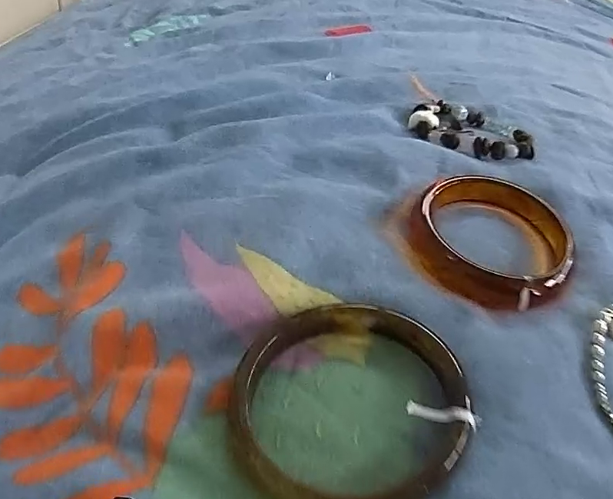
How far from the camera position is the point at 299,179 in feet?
0.72

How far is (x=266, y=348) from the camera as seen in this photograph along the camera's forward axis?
0.495 ft

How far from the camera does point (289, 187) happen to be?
213mm

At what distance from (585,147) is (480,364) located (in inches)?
8.00

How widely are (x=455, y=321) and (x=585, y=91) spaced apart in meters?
0.33

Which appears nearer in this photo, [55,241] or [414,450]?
[414,450]

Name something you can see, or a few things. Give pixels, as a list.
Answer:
- amber bangle [496, 252]
- dark brown bangle [355, 413]
- beaded bracelet [469, 128]

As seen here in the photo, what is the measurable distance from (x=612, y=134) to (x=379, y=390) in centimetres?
28.6

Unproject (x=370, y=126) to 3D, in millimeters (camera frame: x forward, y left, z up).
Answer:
(257, -34, 70)

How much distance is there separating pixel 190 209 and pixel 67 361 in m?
0.08

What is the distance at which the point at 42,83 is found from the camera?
35.2 centimetres

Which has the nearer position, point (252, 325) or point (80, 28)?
point (252, 325)

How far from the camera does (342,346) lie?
0.16m

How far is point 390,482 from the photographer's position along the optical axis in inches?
4.75

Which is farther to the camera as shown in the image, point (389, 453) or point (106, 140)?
point (106, 140)

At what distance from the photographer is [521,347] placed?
0.15 metres

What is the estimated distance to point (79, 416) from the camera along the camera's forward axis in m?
0.14

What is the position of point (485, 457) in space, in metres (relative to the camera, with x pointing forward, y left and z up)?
(0.127, -0.055, -0.061)
